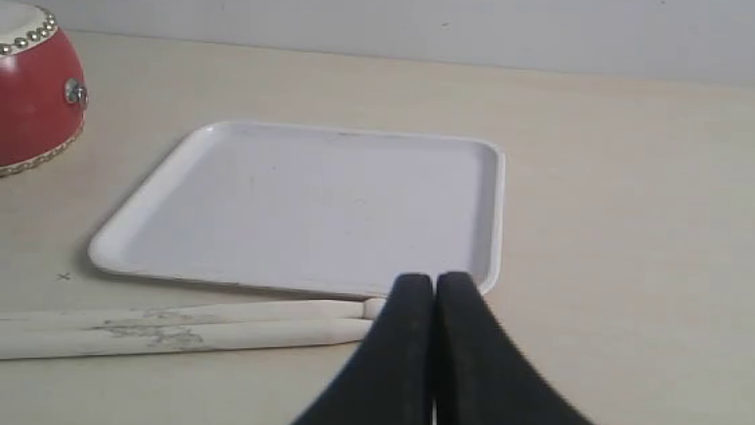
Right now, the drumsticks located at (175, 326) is 30 cm from the gripper tips.
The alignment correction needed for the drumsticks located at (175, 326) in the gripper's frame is 14 cm left and 16 cm down.
